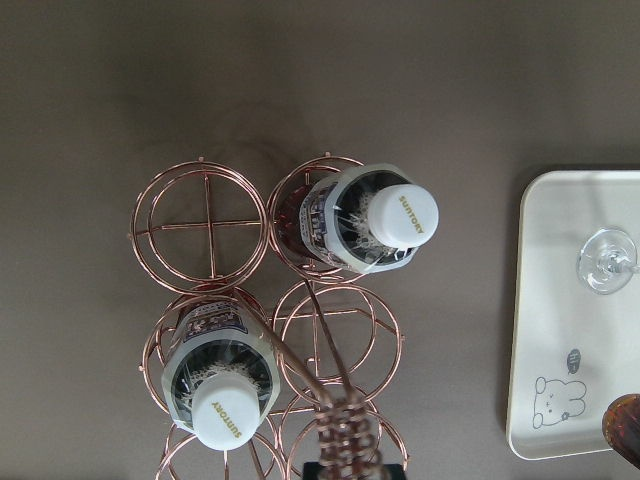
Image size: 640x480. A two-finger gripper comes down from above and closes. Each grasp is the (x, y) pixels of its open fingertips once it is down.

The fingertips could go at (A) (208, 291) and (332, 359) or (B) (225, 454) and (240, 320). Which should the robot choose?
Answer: B

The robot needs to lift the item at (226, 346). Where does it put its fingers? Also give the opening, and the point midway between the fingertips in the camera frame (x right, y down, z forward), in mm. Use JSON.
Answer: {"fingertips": [[142, 372], [302, 420]], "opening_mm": 86, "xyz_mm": [-48, 79, 237]}

